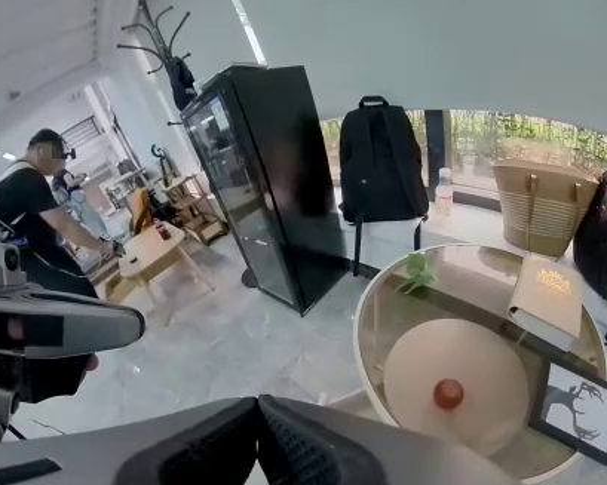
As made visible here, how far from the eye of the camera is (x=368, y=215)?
3.341 ft

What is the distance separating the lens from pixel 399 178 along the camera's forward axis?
935mm

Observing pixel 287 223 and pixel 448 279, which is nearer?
pixel 448 279

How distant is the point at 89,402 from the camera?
2.660 ft

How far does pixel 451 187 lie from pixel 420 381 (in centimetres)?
74.3

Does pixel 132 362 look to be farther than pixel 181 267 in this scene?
No

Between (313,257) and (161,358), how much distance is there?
3.723 ft

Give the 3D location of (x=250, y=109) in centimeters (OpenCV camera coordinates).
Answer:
(-16.6, -46.9, 73.2)

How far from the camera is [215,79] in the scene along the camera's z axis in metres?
0.657

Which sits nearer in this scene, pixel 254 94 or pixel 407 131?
pixel 254 94

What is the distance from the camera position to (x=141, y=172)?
11.179 ft

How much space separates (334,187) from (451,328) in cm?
85.2

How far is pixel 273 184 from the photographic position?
2.843 ft

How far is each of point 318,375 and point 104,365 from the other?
159.0 centimetres

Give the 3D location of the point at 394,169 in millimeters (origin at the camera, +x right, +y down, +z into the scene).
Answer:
(377, -305, 939)

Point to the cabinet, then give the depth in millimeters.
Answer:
(276, 186), 880 millimeters

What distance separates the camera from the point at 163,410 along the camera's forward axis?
2.574 feet

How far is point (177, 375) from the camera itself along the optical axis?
0.967 m
